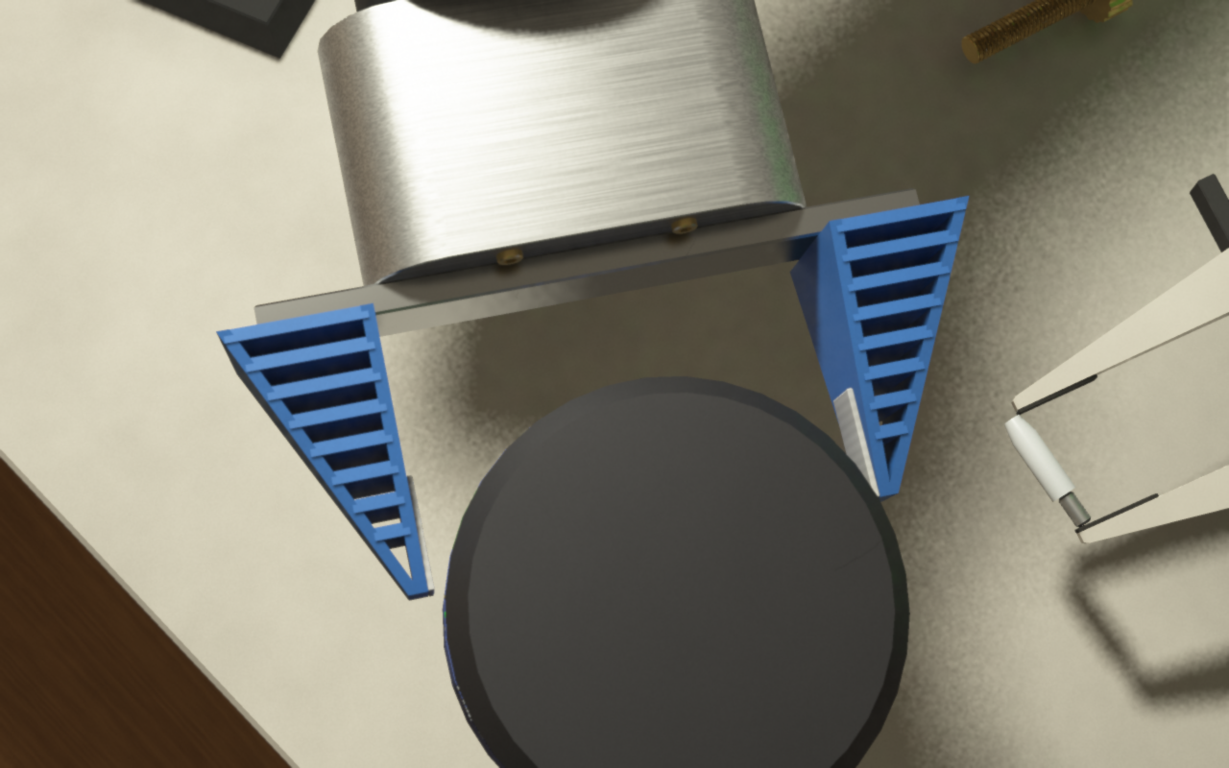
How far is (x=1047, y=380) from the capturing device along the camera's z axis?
1.682 feet

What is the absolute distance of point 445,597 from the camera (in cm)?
29.1

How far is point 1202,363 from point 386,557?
41.8 centimetres

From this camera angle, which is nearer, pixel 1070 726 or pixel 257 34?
pixel 1070 726

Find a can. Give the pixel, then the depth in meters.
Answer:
(675, 588), 0.292 meters

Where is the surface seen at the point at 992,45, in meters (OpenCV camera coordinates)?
(0.149, -0.134, 0.645)

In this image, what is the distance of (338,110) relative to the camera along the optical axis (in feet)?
1.033

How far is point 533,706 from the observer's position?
285 mm

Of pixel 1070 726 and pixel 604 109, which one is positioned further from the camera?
pixel 1070 726

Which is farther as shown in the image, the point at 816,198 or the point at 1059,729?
the point at 816,198

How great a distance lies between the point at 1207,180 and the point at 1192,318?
44 mm

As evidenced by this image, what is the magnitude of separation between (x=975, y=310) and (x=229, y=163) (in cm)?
29.8

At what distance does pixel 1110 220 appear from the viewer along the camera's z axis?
0.639 metres

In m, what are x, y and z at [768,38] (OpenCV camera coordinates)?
(0.063, -0.141, 0.667)

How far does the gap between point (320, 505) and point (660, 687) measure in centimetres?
33.5

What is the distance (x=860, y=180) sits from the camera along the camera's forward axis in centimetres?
64.5

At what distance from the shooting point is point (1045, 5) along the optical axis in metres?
0.648

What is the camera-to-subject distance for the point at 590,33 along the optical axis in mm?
314
